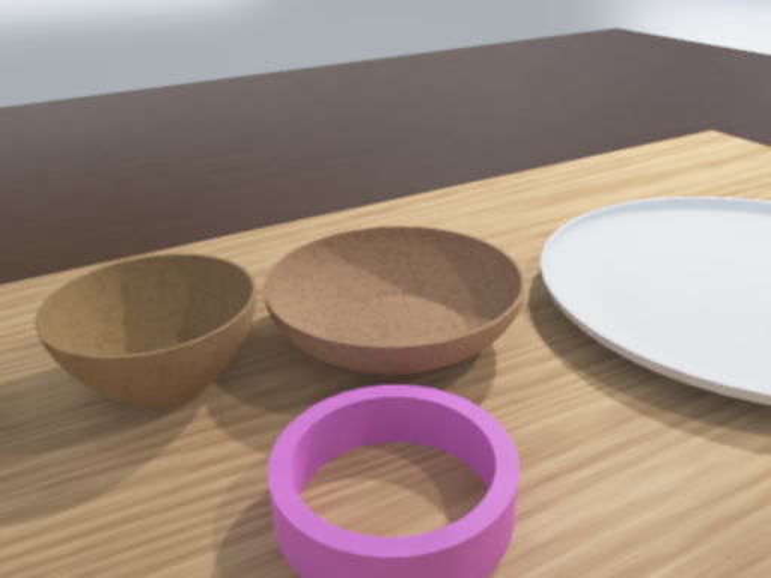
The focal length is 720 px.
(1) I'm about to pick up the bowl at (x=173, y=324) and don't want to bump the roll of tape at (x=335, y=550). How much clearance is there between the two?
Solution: 5.1 centimeters
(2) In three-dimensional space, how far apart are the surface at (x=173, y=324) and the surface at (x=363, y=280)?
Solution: 11.0 centimeters
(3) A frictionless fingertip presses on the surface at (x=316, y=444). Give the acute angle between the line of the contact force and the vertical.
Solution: 90 deg
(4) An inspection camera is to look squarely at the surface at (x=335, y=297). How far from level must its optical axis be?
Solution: 59 deg
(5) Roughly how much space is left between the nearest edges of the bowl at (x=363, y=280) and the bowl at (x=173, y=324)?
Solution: 0.5 centimeters
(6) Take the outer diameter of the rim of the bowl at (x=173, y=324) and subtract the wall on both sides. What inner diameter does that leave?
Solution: 9.6 centimeters
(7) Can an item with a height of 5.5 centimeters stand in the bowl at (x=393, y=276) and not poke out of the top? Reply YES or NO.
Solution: NO
